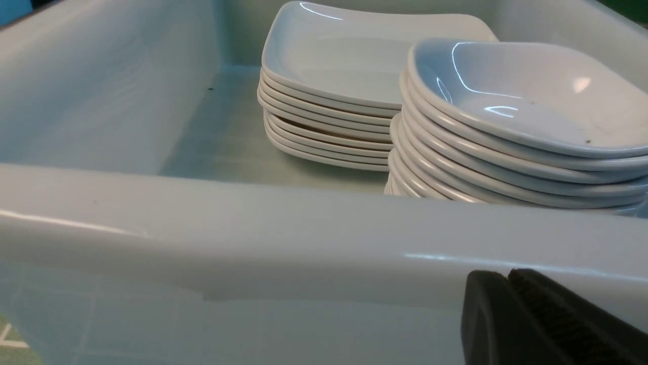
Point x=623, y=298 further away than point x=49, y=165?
No
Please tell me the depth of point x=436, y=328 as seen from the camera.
Somewhere near 5.2 inches.
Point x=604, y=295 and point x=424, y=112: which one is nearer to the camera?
That's point x=604, y=295.
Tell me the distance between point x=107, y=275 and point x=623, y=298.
approx 5.4 inches
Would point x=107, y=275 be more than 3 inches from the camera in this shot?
Yes
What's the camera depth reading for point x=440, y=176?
Point x=440, y=176 sits about 8.0 inches away.
